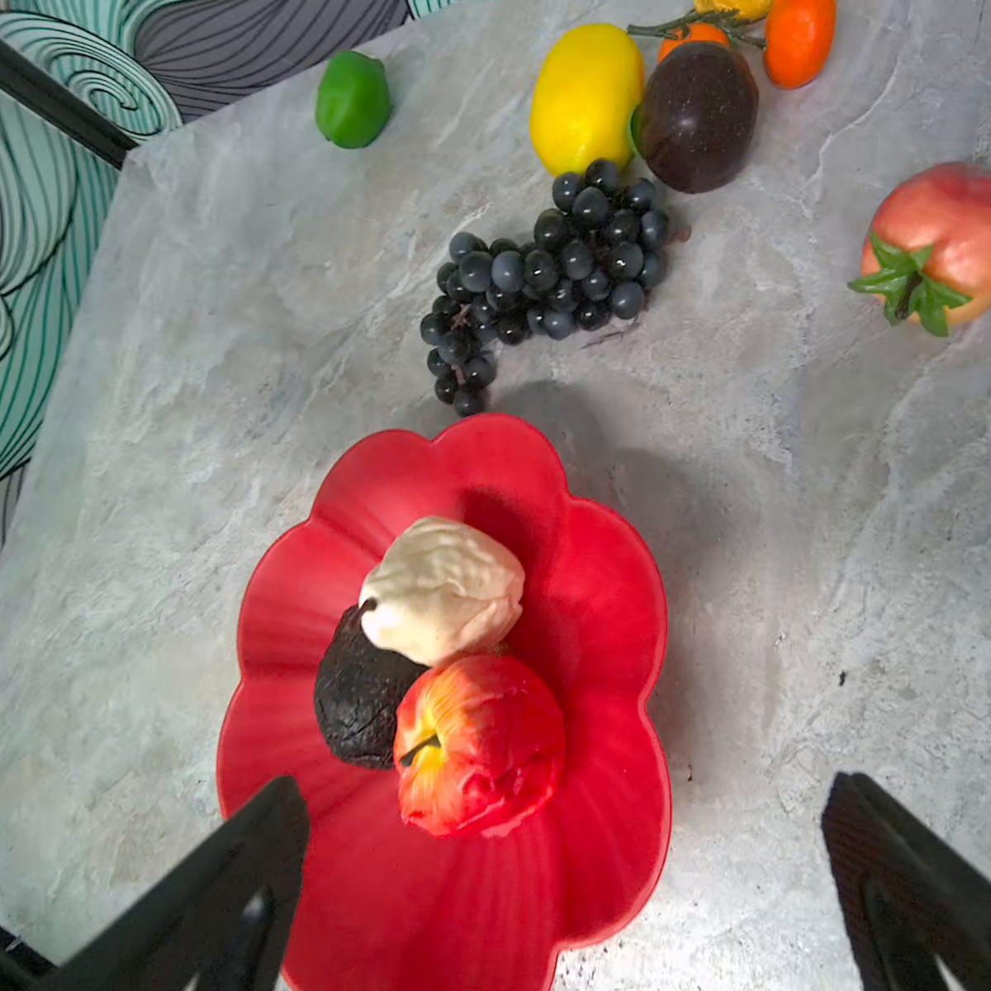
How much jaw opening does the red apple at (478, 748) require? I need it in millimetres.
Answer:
72mm
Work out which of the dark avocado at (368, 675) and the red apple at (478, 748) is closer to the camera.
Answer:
The red apple
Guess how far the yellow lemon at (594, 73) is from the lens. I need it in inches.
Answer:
12.3in
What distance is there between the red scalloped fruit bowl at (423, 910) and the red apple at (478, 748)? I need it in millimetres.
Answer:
97mm
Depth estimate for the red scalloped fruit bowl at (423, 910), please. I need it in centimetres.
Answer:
25.4cm
